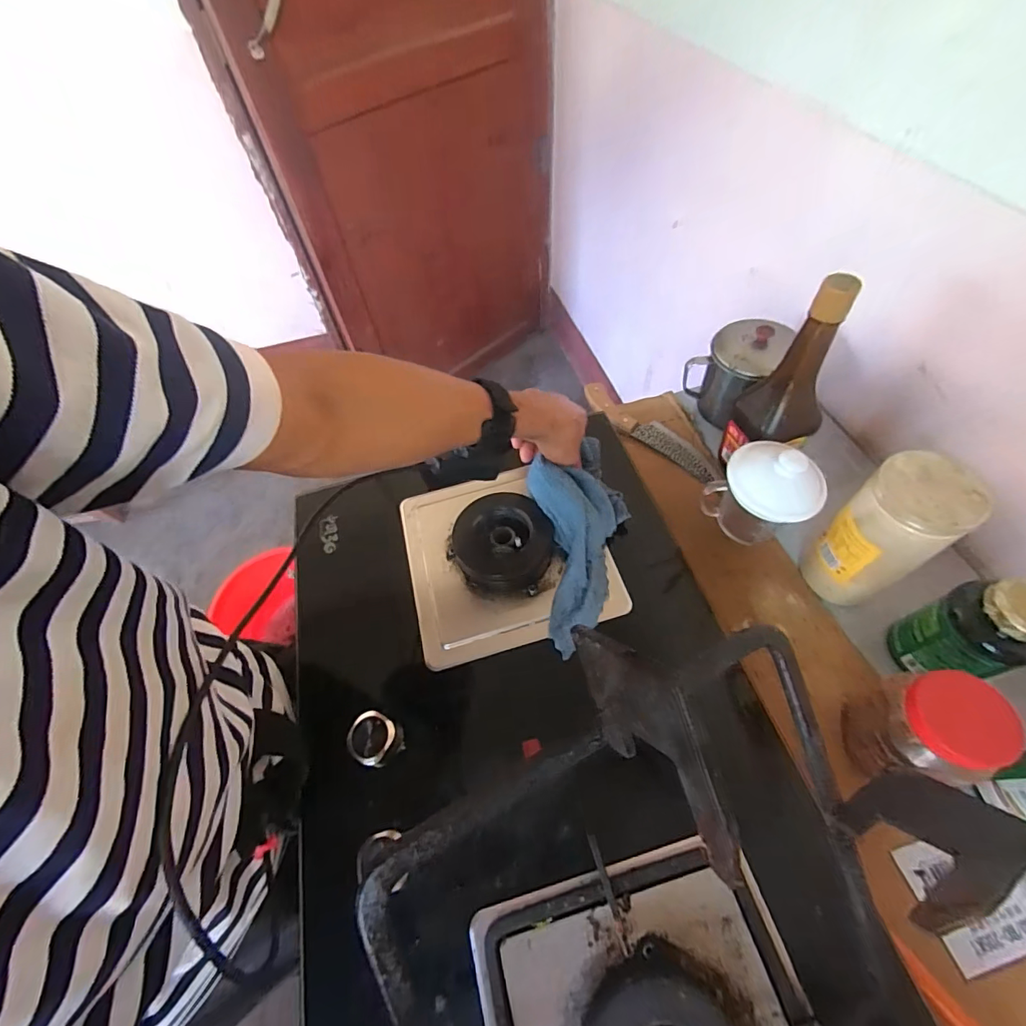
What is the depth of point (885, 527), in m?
0.44
